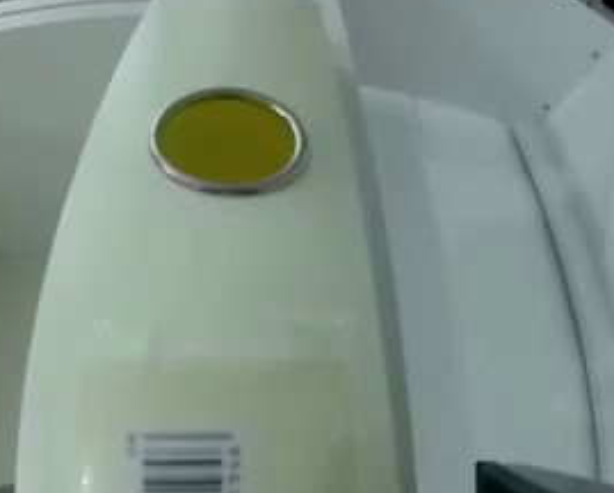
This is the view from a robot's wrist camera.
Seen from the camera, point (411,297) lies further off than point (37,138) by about 19.1 centimetres.
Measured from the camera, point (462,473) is 27.8 centimetres away.
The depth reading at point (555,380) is 35.8 centimetres.
